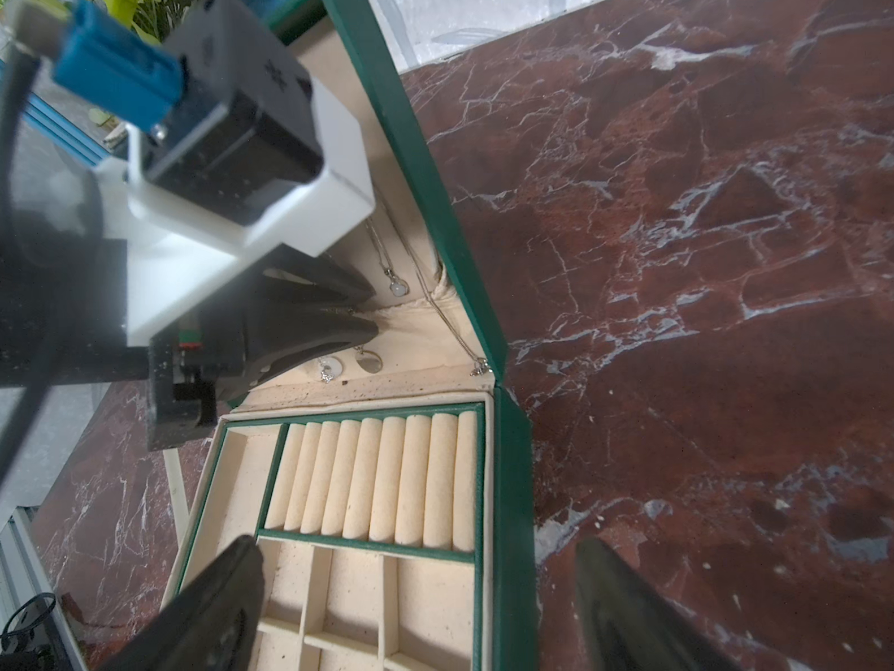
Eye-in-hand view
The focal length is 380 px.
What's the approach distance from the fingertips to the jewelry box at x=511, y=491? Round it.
The jewelry box at x=511, y=491 is 8 cm ahead.
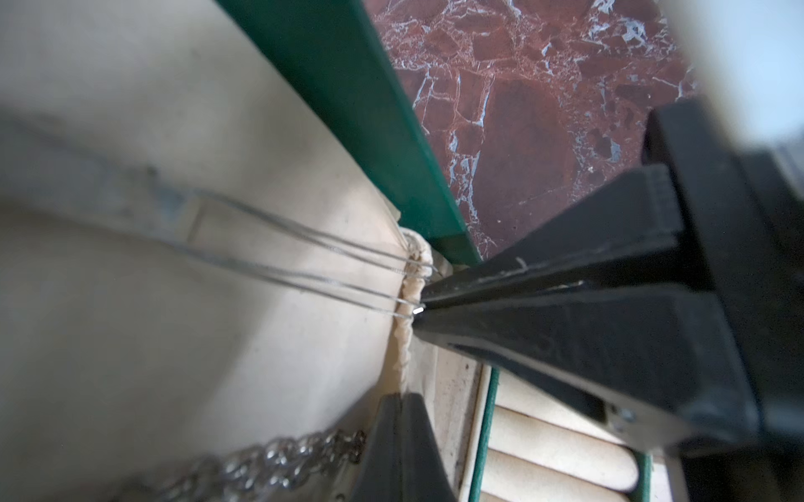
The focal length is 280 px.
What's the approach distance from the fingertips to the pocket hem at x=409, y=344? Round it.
The pocket hem at x=409, y=344 is 1 cm ahead.
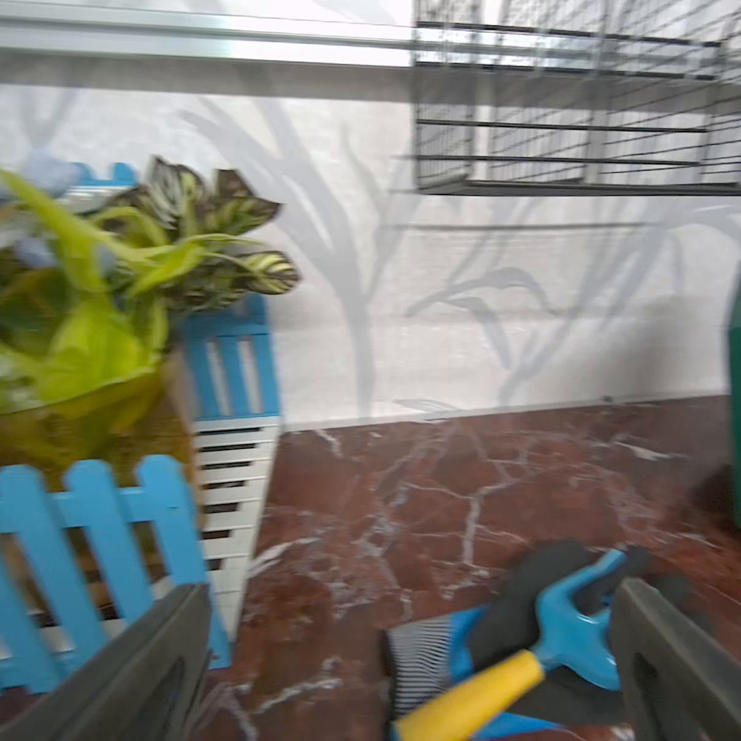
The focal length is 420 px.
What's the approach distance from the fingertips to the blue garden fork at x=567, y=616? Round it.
The blue garden fork at x=567, y=616 is 13 cm ahead.
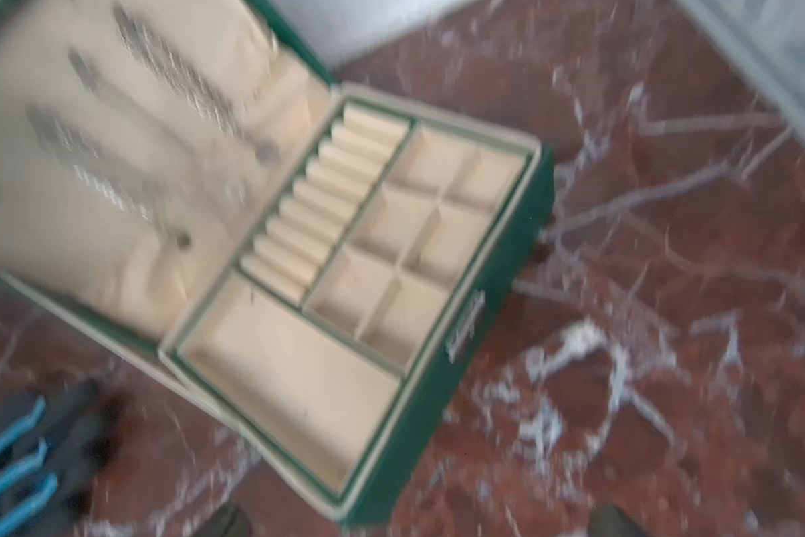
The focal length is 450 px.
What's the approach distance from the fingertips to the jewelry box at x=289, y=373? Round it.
The jewelry box at x=289, y=373 is 16 cm ahead.
